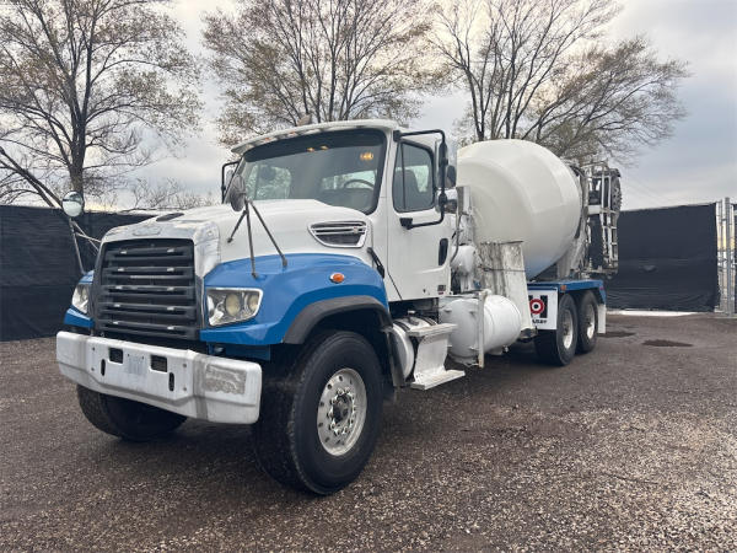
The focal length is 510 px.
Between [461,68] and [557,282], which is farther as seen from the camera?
[461,68]

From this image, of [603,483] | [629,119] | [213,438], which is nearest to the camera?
[603,483]

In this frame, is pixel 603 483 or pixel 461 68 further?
pixel 461 68

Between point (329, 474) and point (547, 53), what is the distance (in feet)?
71.5

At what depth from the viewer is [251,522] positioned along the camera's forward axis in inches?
117

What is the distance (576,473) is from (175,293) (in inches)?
119

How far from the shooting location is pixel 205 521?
9.88 feet

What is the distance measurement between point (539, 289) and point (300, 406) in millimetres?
5116

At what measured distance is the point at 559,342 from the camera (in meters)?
7.18

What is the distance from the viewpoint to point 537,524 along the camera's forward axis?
2.93 meters

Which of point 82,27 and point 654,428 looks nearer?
point 654,428

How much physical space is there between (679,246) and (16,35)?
64.1 ft

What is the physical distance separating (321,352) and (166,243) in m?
1.22

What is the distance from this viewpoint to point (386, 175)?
4.25 metres

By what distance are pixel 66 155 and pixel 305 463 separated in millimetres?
16599

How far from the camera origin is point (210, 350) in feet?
10.1

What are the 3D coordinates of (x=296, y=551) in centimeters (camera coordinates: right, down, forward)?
(-38, 146, 269)

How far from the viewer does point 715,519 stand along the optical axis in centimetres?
294

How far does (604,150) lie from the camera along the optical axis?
22000 millimetres

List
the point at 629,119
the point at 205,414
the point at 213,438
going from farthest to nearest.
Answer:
the point at 629,119, the point at 213,438, the point at 205,414

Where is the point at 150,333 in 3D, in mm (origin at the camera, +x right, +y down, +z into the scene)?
(-1403, 368, 3252)

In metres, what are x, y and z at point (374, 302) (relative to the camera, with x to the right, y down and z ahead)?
(0.04, 0.19, 3.55)

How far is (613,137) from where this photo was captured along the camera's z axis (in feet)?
70.7
